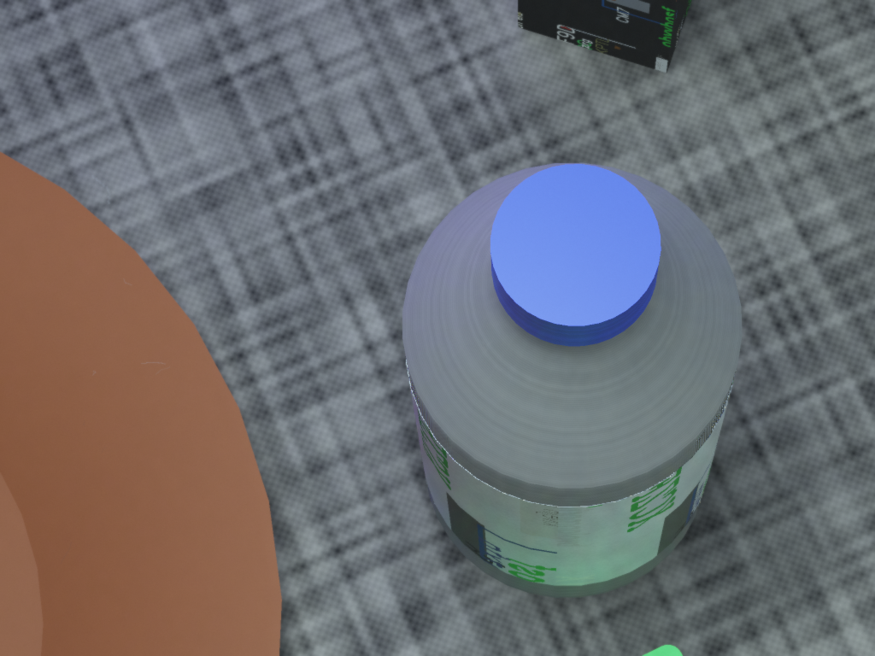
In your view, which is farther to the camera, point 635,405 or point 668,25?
point 668,25

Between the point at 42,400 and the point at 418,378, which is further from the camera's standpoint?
the point at 42,400

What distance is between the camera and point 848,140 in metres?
0.657

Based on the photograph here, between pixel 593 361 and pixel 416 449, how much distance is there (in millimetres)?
146

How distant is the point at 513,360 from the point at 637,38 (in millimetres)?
166

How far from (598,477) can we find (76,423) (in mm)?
161

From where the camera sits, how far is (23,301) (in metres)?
0.641

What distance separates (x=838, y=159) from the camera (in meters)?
0.656

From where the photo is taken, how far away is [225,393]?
0.630 m

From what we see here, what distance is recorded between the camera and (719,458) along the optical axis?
637 millimetres

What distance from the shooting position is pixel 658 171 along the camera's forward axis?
2.155 feet

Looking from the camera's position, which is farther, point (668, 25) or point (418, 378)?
point (668, 25)

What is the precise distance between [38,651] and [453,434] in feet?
0.486

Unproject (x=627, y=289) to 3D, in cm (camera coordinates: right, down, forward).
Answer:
(3.3, -0.7, 48.1)

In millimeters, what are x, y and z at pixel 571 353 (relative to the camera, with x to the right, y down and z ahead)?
(24, 5, 498)

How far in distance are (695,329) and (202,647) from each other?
16.0 cm

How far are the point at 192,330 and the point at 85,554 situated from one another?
2.24 inches

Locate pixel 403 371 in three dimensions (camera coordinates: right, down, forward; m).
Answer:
(-0.008, 0.010, 0.645)

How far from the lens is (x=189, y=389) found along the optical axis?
631 millimetres

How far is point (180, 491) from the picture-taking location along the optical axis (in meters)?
0.626

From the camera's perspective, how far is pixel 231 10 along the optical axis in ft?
2.205
